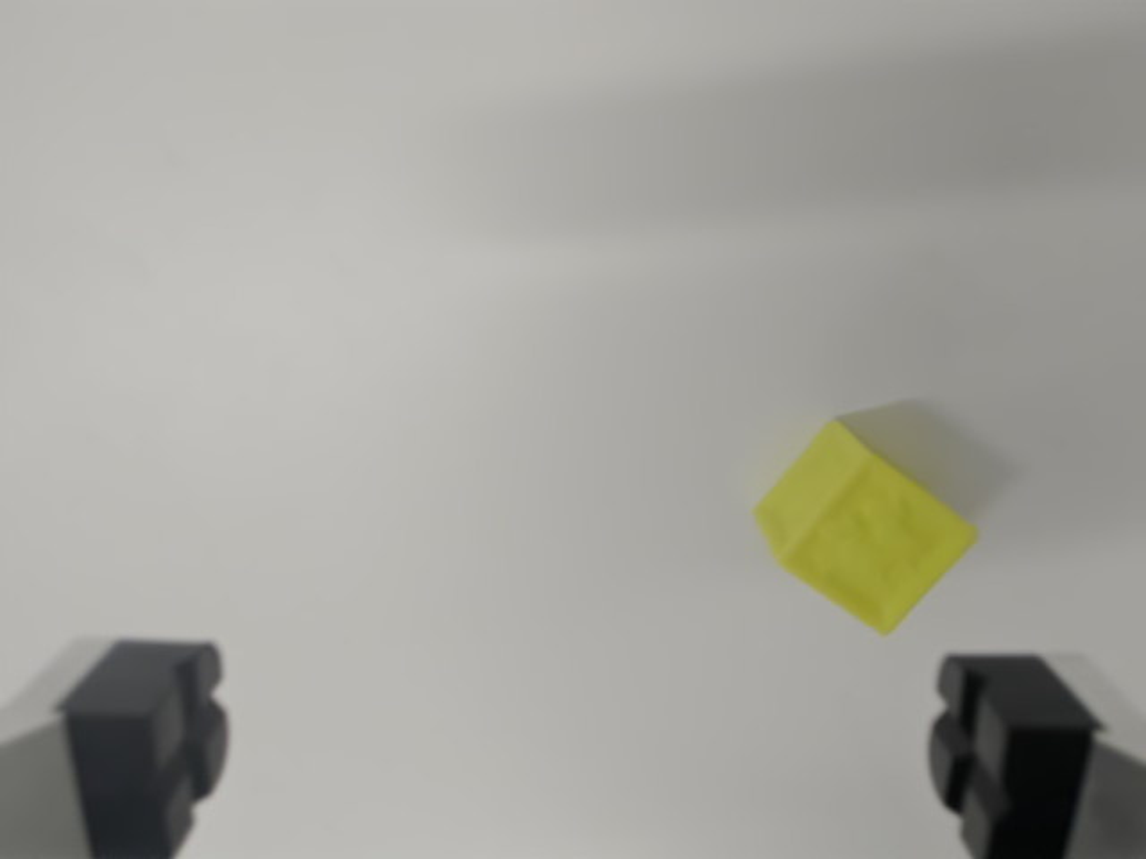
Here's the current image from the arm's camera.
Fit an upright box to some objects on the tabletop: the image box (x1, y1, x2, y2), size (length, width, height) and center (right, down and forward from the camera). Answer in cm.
- yellow cube: [756, 421, 976, 634], [5.9, 5.4, 5.4], [11.4, 3.6, 36.8] cm

